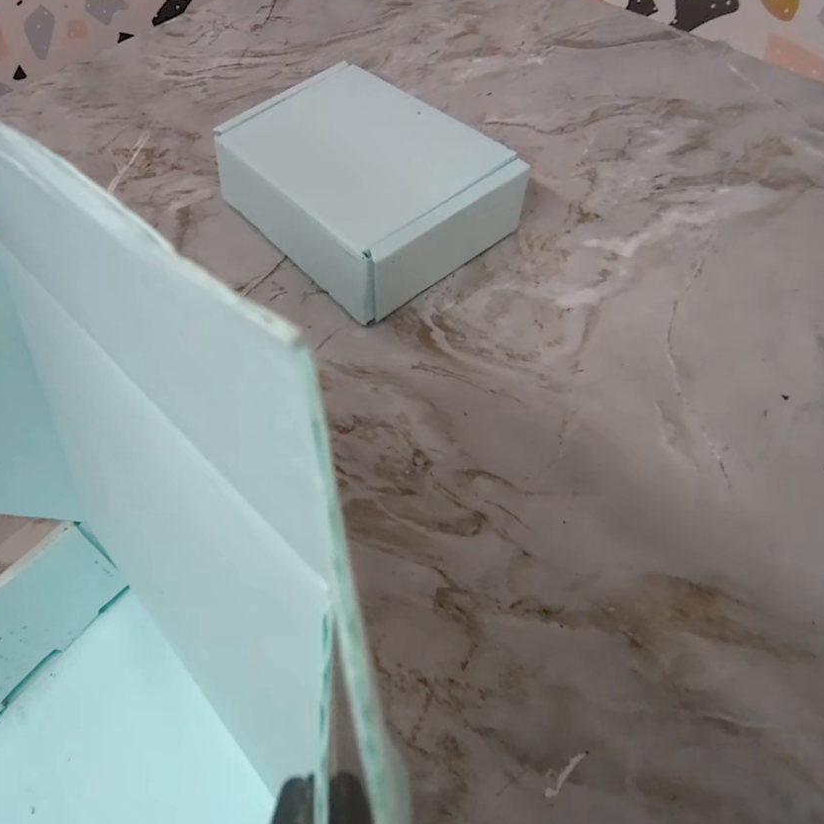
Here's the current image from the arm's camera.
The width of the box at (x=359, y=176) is 11.0 centimetres.
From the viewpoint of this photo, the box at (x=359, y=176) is 34.8 centimetres away.
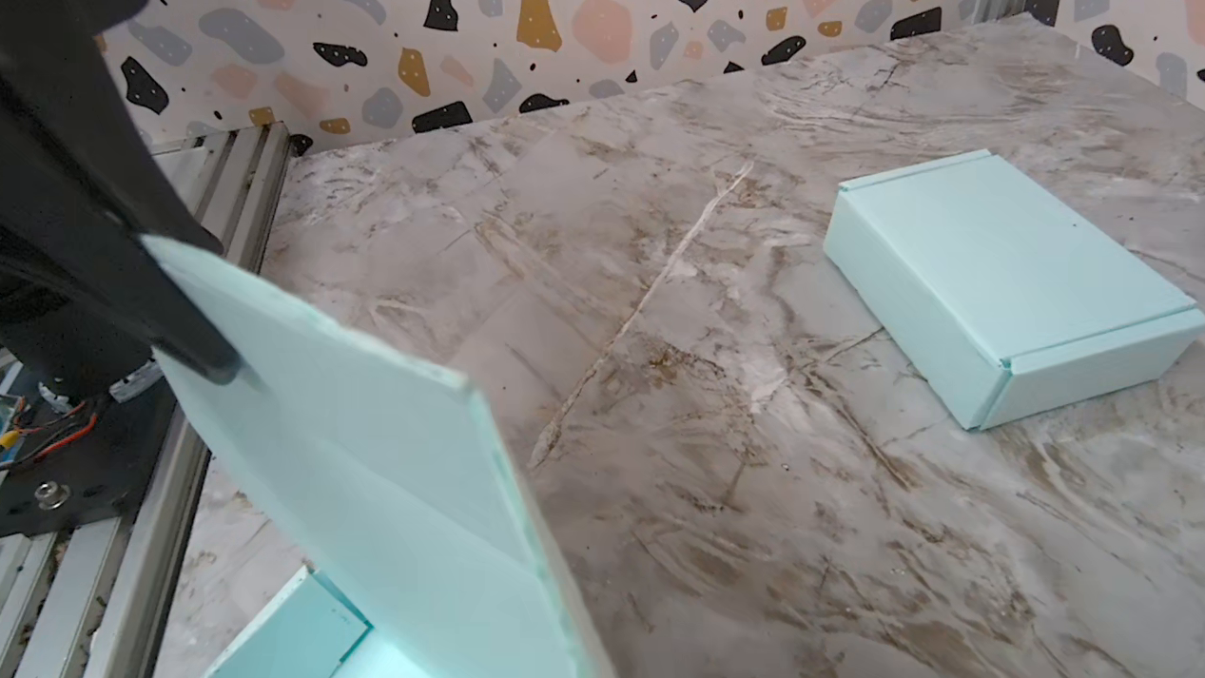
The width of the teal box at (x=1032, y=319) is 15.4 centimetres.
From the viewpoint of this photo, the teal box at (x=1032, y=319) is 29.3 centimetres away.
